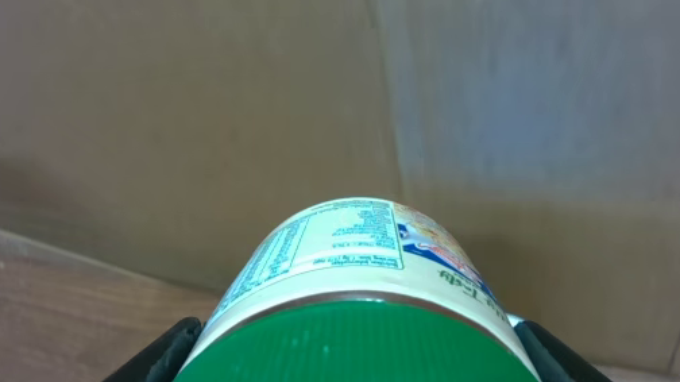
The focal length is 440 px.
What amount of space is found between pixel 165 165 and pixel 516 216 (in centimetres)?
22.7

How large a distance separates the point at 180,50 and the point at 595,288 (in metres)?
0.255

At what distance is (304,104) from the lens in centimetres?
22.6

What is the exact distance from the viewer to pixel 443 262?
0.088 m

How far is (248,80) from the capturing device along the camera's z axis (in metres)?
0.232

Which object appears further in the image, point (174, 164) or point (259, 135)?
point (174, 164)

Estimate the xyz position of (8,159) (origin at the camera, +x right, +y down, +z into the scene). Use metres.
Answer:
(-0.290, -0.028, 0.404)

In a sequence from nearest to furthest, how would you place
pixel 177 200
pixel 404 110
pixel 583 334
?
pixel 404 110
pixel 583 334
pixel 177 200

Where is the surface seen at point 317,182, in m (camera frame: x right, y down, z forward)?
(-0.012, -0.005, 0.256)

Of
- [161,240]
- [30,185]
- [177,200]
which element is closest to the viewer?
[177,200]

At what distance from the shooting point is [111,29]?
0.252 meters

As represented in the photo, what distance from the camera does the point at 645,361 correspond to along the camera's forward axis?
9.36 inches

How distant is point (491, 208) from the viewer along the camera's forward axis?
0.714 ft

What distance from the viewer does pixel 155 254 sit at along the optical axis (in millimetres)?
384

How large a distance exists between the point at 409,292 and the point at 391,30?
0.139 metres

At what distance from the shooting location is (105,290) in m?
0.412

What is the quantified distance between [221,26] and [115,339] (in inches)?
10.64

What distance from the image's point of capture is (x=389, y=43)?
188 mm

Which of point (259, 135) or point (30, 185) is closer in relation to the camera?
point (259, 135)

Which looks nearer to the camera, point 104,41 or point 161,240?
point 104,41

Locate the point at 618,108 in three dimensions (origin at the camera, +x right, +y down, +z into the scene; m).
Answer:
(0.111, -0.033, 0.165)

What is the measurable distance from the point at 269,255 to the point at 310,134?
0.148 m

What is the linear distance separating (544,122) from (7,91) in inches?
14.69
